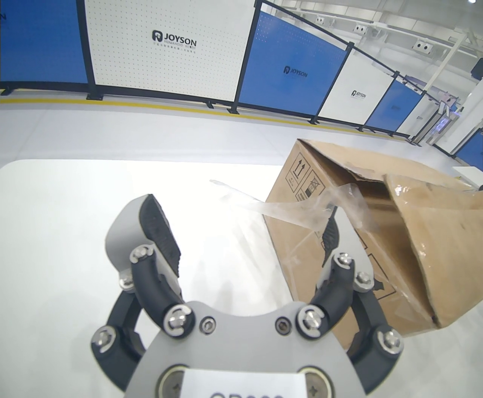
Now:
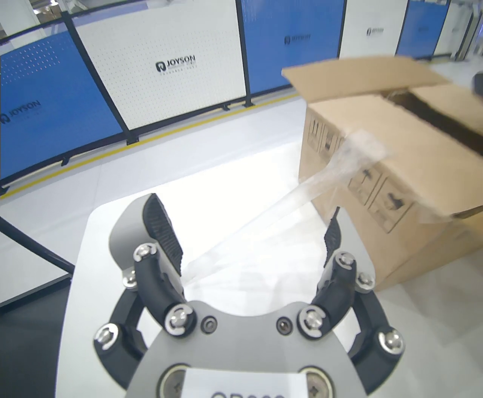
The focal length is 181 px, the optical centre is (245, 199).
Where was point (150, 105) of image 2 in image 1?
[131, 69]
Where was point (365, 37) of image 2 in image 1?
[349, 96]
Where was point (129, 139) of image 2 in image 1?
[92, 94]
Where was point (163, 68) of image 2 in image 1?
[159, 39]
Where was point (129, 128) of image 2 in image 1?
[97, 82]
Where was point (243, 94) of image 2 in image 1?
[231, 99]
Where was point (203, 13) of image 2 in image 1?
[220, 8]
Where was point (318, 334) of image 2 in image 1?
on the gripper
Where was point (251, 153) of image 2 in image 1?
[221, 159]
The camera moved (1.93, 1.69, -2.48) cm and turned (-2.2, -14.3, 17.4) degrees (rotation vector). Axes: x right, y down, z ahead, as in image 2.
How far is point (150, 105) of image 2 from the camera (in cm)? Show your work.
In image 1: (131, 69)
Lens distortion: too large to triangulate
Estimated depth: about 189.7 cm
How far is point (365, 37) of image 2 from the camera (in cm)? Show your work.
In image 1: (349, 96)
Lens distortion: too large to triangulate
Estimated depth: about 237.7 cm
